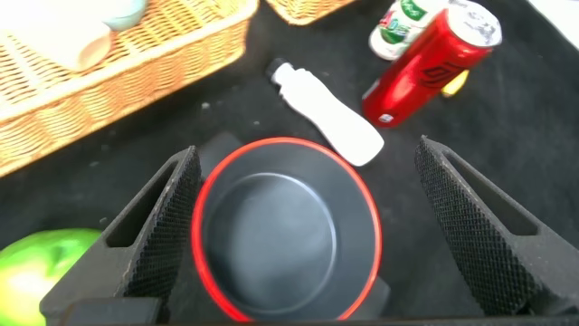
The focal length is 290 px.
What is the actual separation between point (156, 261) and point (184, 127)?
230mm

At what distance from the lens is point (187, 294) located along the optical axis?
0.240 meters

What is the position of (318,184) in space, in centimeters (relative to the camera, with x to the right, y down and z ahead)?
(3.5, 2.2, 28.9)

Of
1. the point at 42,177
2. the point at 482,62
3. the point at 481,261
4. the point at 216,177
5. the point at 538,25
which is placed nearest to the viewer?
the point at 481,261

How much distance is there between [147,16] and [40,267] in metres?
0.269

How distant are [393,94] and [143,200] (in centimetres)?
29.0

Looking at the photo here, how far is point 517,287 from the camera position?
0.070 meters

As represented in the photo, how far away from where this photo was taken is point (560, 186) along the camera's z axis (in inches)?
16.59

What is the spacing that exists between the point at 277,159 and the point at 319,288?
126mm

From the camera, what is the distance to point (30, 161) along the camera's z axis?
24.0cm

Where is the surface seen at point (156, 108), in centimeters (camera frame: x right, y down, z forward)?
(-12.7, -5.4, 29.2)

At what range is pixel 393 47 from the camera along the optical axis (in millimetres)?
386

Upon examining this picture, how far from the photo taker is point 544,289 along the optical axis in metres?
0.064

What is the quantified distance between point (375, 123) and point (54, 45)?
33.4 centimetres

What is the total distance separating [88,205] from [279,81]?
8.57 inches

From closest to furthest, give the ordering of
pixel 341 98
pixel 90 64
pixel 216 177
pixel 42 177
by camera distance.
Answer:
pixel 216 177 < pixel 42 177 < pixel 90 64 < pixel 341 98

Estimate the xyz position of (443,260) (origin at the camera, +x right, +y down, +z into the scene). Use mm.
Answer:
(177, 109, 321)

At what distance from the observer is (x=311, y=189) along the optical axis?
302 mm

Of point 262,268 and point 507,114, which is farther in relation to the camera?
point 507,114

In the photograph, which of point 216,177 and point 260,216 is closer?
point 216,177

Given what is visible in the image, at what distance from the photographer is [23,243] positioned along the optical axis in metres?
0.180

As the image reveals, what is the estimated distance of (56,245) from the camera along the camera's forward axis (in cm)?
18.1

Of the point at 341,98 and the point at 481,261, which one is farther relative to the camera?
the point at 341,98
